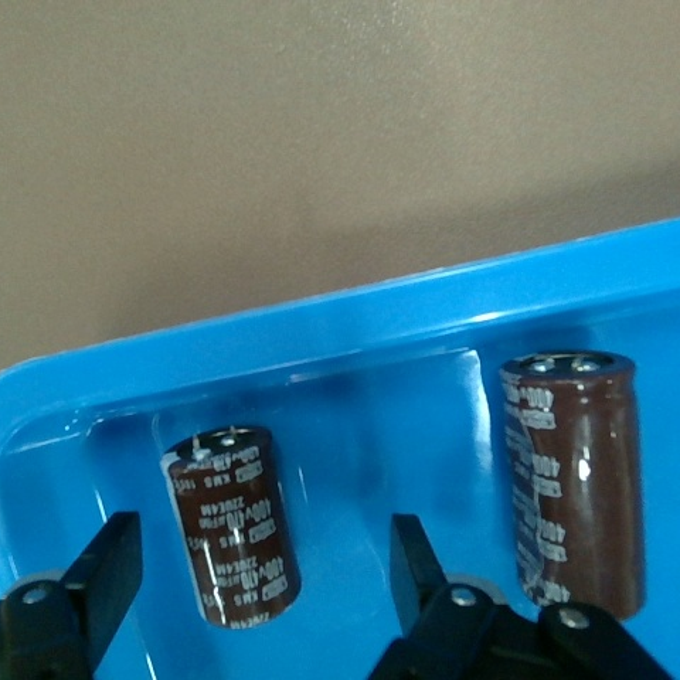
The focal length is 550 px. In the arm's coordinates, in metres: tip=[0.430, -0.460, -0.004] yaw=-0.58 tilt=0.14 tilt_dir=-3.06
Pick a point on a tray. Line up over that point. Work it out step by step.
Tray: at (371, 383)
Spot straight below the gripper: (264, 553)
Offset right in the image ≈ 0.032 m
Offset up in the image ≈ 0.052 m
Image right, in the arm's axes = (cos(yaw), sin(yaw)) = (cos(-0.58), sin(-0.58)) = (0.836, -0.548)
Image up, in the arm's axes = (-sin(yaw), cos(yaw)) = (0.548, 0.836)
Move = offset right × image right + offset up × image up = 0.032 × (0.836, -0.548) + 0.052 × (0.548, 0.836) = (0.055, 0.026) m
Goal = tip + move = (0.430, -0.460) + (0.055, 0.026) = (0.485, -0.434) m
Distance to move = √(0.055² + 0.026²) = 0.061 m
Lined up before the move (within 0.02 m)? 0.061 ≥ 0.02, so no
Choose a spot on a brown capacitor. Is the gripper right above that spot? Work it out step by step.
Brown capacitor: at (570, 400)
Spot straight below the gripper: (264, 553)
Offset right in the image ≈ 0.075 m
Offset up in the image ≈ 0.055 m
Image right, in the arm's axes = (cos(yaw), sin(yaw)) = (cos(-0.58), sin(-0.58)) = (0.836, -0.548)
Image up, in the arm's axes = (-sin(yaw), cos(yaw)) = (0.548, 0.836)
Move = offset right × image right + offset up × image up = 0.075 × (0.836, -0.548) + 0.055 × (0.548, 0.836) = (0.093, 0.005) m
Goal = tip + move = (0.430, -0.460) + (0.093, 0.005) = (0.523, -0.455) m
Distance to move = √(0.093² + 0.005²) = 0.093 m
Lined up (within 0.02 m)? 0.093 ≥ 0.02, so no
